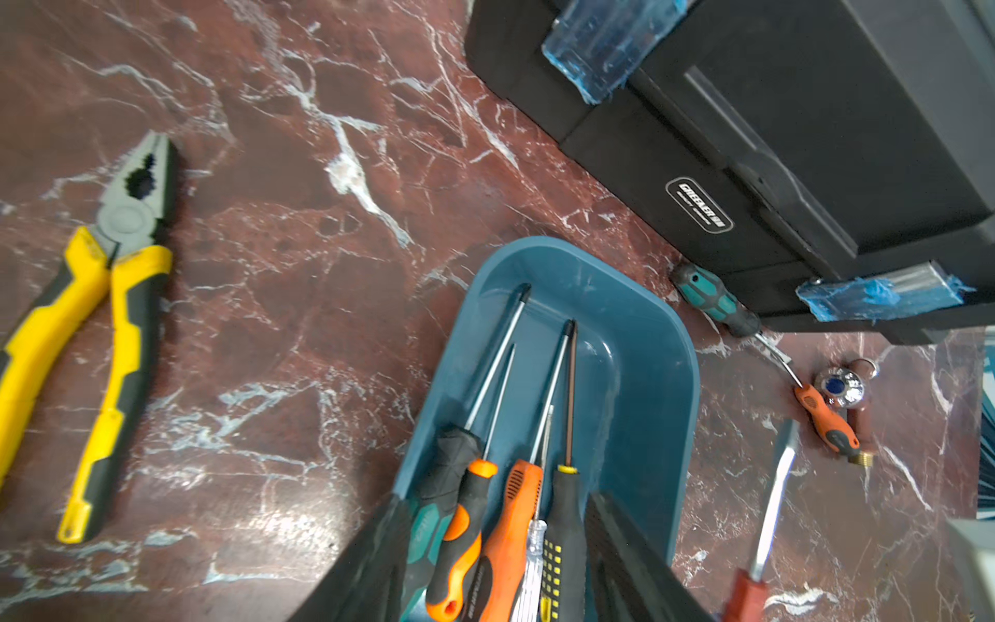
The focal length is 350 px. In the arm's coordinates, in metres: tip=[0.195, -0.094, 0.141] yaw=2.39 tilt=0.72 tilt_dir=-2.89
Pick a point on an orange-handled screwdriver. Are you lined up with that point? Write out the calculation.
Orange-handled screwdriver: pixel (447, 590)
Spot straight below the gripper: (405, 422)
Offset right in the picture: about 0.019 m
Offset up in the picture: about -0.080 m
Picture right, in the arm's axes = (cos(yaw), sin(yaw)) = (cos(2.39), sin(2.39)) = (-0.731, 0.683)
Picture up, in the arm's axes = (-sin(yaw), cos(yaw)) = (-0.683, -0.731)
Move = offset right * picture right + offset up * picture up = 0.019 * (-0.731, 0.683) + (-0.080) * (-0.683, -0.731) = (0.041, 0.071) m
New position = tip + move = (0.195, -0.094) + (0.041, 0.071) = (0.236, -0.023) m
Length of the move = sqrt(0.041^2 + 0.071^2) = 0.082 m
Lined up (within 0.02 m)? 0.082 >= 0.02, so no
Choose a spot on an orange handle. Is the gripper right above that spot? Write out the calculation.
Orange handle: pixel (834, 428)
Spot straight below the gripper: (405, 422)
Offset right in the picture: about 0.421 m
Offset up in the picture: about -0.033 m
Picture right, in the arm's axes = (cos(yaw), sin(yaw)) = (cos(2.39), sin(2.39)) = (-0.731, 0.683)
Picture up, in the arm's axes = (-sin(yaw), cos(yaw)) = (-0.683, -0.731)
Move = offset right * picture right + offset up * picture up = 0.421 * (-0.731, 0.683) + (-0.033) * (-0.683, -0.731) = (-0.285, 0.312) m
New position = tip + move = (0.195, -0.094) + (-0.285, 0.312) = (-0.090, 0.218) m
Length of the move = sqrt((-0.285)^2 + 0.312^2) = 0.423 m
Lined up (within 0.02 m)? 0.423 >= 0.02, so no
